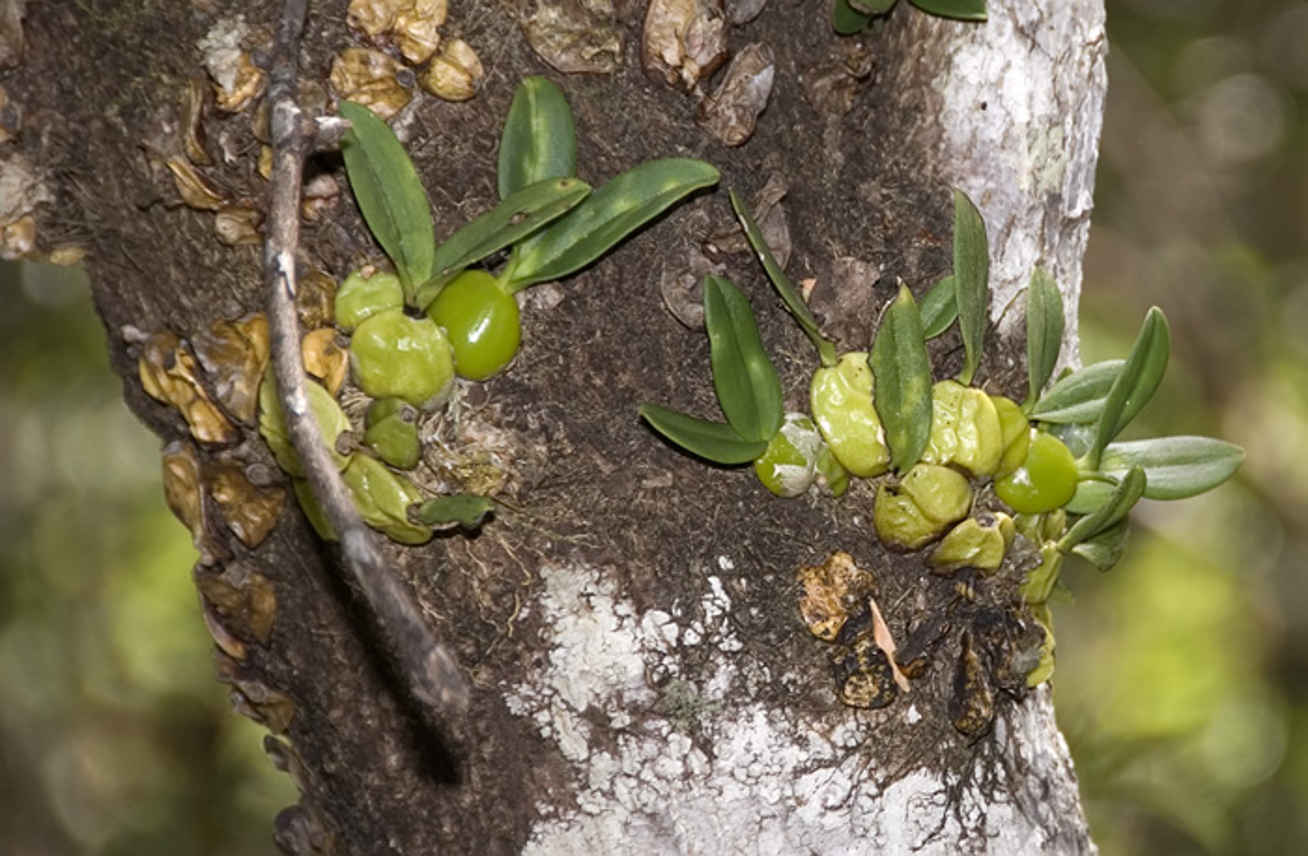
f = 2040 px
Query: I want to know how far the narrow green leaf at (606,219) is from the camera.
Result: approximately 13.4 in
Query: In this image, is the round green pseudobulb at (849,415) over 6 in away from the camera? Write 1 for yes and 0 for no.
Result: 1
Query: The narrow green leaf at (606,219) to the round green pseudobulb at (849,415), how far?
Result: approximately 2.1 in
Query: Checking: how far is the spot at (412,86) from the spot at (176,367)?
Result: approximately 2.5 in
